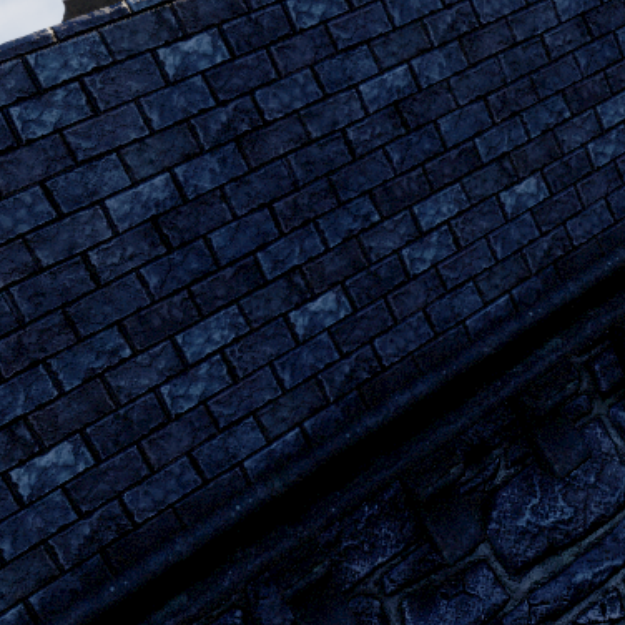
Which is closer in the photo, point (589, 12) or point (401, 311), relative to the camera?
point (401, 311)

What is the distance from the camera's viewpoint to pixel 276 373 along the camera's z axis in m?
2.85

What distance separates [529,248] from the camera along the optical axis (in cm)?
333

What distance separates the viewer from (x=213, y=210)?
2.66 meters

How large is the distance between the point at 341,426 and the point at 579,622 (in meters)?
2.82

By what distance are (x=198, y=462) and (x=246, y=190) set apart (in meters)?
1.41

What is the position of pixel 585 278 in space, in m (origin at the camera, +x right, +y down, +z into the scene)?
(1.70, -0.24, 3.42)

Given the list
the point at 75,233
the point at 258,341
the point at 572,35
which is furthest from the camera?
the point at 572,35

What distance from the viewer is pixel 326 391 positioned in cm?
296

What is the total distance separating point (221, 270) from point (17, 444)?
1242 mm

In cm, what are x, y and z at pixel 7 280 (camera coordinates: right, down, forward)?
(-141, -16, 237)

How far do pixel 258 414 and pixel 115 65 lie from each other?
1.90 meters

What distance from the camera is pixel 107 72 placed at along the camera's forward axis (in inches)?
95.4

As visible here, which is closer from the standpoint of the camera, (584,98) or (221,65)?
(221,65)

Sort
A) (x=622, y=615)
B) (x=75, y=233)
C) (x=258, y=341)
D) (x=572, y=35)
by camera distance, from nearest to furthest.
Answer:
(x=75, y=233) < (x=258, y=341) < (x=572, y=35) < (x=622, y=615)

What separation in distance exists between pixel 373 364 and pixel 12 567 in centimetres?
200

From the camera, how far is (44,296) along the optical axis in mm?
2433

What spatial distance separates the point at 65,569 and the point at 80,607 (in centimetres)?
18

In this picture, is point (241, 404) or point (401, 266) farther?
point (401, 266)

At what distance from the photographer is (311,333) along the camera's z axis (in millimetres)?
2900

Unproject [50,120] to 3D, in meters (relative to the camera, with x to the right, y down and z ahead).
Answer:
(-1.24, -0.91, 2.36)

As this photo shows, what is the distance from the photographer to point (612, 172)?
11.5 ft

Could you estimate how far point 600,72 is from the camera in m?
3.41
